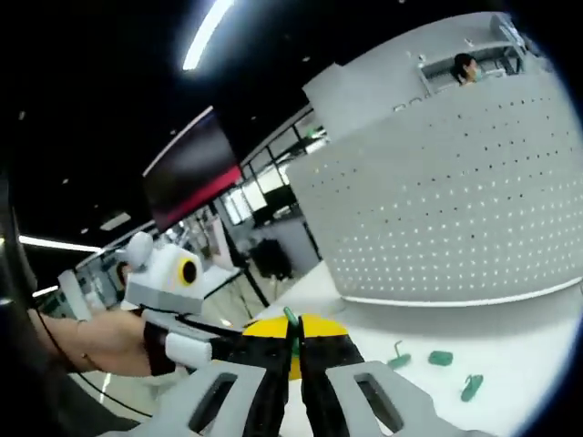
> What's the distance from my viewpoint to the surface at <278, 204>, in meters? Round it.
approximately 3.2 m
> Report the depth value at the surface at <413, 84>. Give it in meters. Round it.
approximately 1.7 m
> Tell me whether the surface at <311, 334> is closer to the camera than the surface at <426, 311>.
yes
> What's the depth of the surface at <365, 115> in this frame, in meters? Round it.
approximately 2.3 m
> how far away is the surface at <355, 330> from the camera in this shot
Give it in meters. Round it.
approximately 0.4 m
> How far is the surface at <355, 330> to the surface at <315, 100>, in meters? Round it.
approximately 3.1 m
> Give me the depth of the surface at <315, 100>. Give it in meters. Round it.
approximately 2.6 m
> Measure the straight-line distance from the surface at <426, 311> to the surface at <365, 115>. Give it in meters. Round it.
approximately 2.7 m
